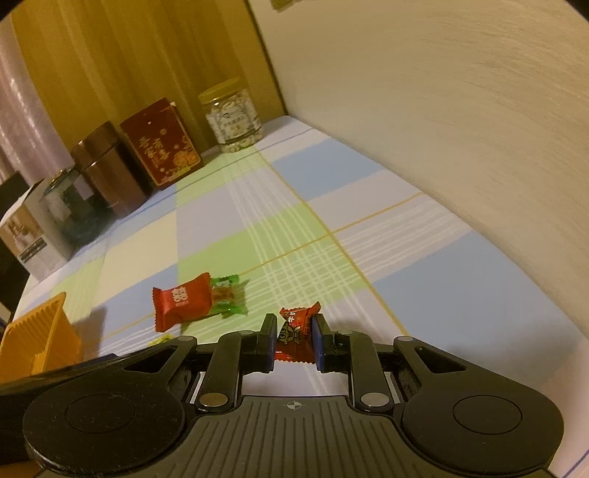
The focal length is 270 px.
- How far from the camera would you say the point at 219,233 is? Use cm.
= 34.1
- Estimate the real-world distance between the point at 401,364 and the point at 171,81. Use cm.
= 62.7
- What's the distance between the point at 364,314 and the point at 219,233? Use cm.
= 21.4
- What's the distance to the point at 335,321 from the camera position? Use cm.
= 20.9
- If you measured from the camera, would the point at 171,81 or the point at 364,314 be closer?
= point at 364,314
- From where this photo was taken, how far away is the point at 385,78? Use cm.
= 23.6
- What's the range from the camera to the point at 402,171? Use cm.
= 30.6
